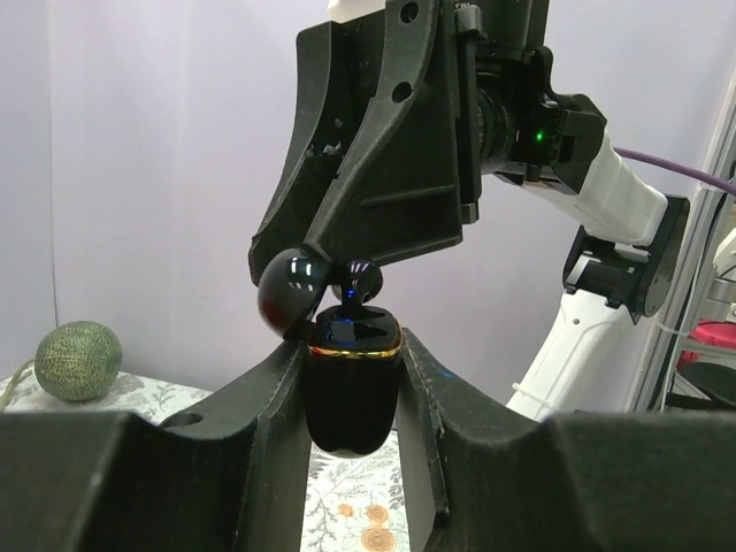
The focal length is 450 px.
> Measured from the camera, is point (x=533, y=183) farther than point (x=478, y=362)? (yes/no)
No
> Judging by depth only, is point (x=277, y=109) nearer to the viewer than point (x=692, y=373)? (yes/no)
Yes
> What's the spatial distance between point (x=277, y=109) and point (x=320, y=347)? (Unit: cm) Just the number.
65.5
